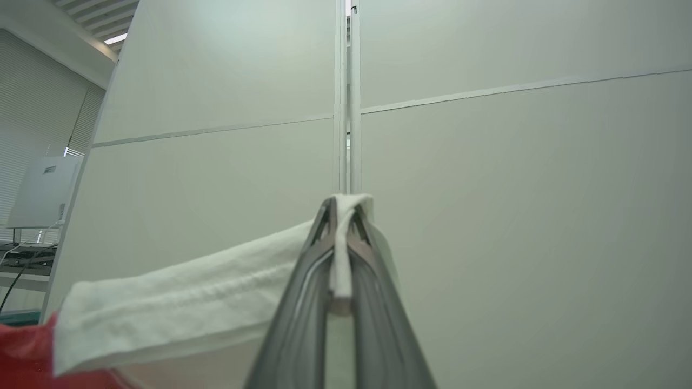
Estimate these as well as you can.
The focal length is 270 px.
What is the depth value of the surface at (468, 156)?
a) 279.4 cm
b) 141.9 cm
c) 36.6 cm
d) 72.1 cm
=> d
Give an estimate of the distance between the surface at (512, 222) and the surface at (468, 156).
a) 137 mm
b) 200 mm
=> b
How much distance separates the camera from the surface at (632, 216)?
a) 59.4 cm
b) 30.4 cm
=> a
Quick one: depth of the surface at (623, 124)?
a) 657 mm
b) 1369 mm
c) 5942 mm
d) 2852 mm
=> a
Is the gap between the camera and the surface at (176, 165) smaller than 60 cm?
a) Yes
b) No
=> b
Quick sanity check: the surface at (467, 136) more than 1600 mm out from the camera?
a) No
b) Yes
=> a
